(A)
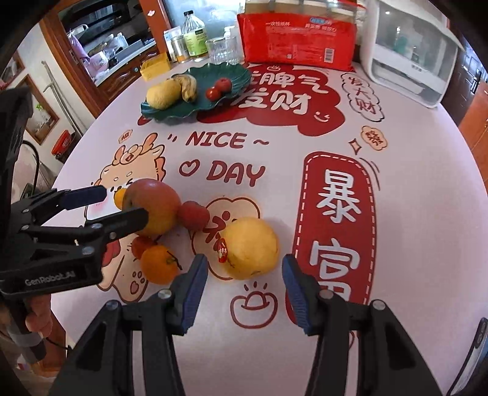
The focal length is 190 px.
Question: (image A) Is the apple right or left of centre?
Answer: left

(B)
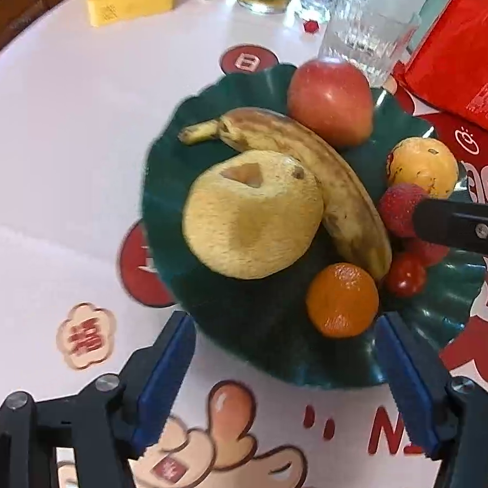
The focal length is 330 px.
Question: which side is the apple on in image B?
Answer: right

